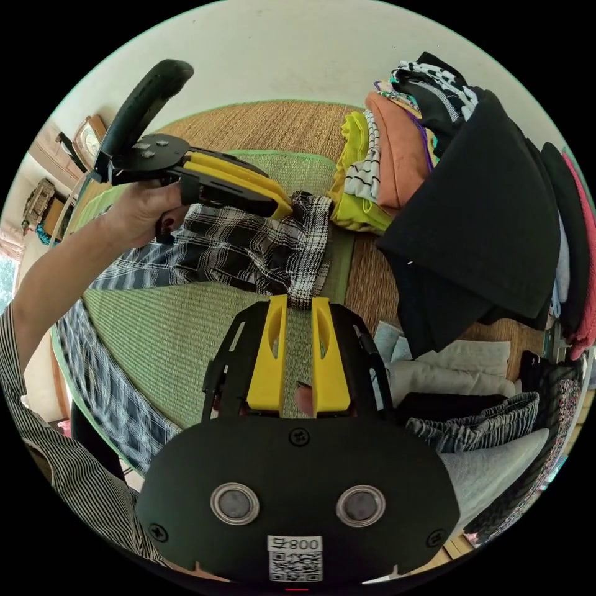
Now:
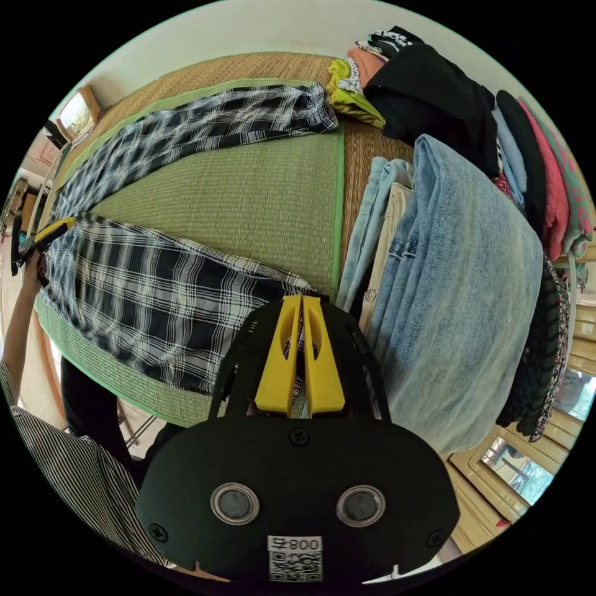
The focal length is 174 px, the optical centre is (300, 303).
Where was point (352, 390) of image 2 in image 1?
on the gripper
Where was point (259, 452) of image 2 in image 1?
on the gripper
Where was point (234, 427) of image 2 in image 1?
on the gripper
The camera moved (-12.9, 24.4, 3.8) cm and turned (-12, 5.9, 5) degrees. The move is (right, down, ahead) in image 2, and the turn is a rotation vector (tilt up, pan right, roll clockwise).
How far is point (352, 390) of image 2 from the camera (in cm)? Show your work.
Match in image 1: it moves with the camera, so can't triangulate
Depth by eye: about 6.3 cm
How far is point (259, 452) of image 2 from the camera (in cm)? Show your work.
Match in image 1: it moves with the camera, so can't triangulate
Depth by eye: about 3.9 cm
